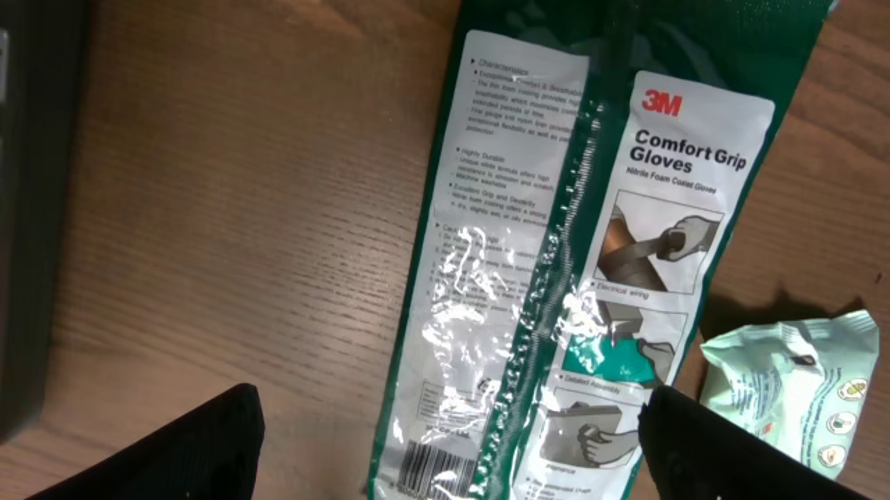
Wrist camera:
Which direction, right or left, should a viewer glance to move from the package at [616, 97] over to the barcode in this picture?
left

To put a marker next to the barcode on the side nearest the package, should it go on the left or right of the barcode in the photo?
right

